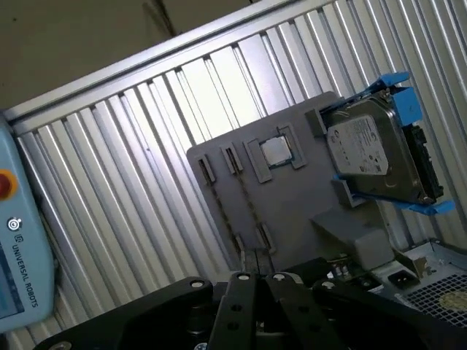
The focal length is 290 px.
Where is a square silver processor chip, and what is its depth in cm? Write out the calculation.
Position in the image: (276, 149)
Edges: (272, 139), (281, 164)
Span in the image = √((281 - 272)² + (164 - 139)²) = 27 px
Actual span ≈ 3.4 cm
Depth = focal length × actual span / span in the image = 290 × 3.4 / 27 = 36.5 cm
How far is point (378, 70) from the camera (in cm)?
37.2
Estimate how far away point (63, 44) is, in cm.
110.0
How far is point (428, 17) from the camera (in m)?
0.369
